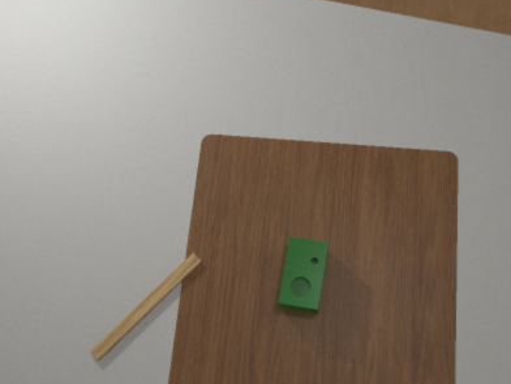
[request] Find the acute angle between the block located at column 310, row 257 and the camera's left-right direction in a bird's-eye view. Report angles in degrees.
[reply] 79°
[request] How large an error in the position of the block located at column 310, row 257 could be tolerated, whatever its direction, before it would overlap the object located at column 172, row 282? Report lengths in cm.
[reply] 10.0cm
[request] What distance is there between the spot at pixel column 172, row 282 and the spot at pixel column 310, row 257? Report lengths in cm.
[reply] 16.4cm
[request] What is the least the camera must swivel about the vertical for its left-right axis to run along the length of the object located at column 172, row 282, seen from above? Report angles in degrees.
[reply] 44°
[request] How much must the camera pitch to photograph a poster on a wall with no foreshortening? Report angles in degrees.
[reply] 70°
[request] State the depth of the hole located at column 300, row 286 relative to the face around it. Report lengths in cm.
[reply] 0.7cm
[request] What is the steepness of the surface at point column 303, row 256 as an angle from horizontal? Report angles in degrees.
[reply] 0°
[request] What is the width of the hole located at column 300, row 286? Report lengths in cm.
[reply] 2.2cm
